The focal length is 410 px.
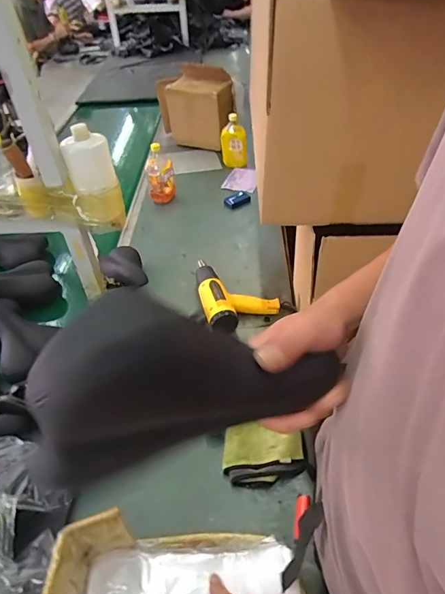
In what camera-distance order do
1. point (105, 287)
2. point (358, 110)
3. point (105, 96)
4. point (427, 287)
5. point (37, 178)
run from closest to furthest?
point (427, 287), point (358, 110), point (37, 178), point (105, 287), point (105, 96)

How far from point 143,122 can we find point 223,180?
126.1 cm

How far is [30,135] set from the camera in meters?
0.853

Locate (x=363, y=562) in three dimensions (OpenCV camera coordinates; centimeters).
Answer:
(12.0, 22.5, 34.3)

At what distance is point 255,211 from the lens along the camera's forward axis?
1.409 metres

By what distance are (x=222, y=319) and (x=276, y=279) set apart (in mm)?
259

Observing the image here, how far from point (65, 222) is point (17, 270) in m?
0.327

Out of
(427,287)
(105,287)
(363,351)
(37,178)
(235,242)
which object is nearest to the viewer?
(427,287)

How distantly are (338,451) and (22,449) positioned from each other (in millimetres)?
644

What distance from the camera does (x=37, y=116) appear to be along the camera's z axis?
32.81 inches

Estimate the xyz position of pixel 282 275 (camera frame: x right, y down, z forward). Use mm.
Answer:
(177, -64, 1177)

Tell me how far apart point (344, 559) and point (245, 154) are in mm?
1560

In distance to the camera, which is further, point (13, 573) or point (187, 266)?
point (187, 266)

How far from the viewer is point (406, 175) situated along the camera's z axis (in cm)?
69.2

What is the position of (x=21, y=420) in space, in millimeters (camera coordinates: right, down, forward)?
(-397, 244, 829)

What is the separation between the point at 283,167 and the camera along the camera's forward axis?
665 mm

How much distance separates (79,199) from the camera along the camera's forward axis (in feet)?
2.890

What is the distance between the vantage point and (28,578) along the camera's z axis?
0.605 metres

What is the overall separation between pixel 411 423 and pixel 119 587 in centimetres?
54.7

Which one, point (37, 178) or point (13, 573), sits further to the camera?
point (37, 178)

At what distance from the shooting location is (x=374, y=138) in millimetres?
659

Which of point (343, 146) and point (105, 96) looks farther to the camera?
point (105, 96)

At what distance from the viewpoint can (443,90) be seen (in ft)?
2.051
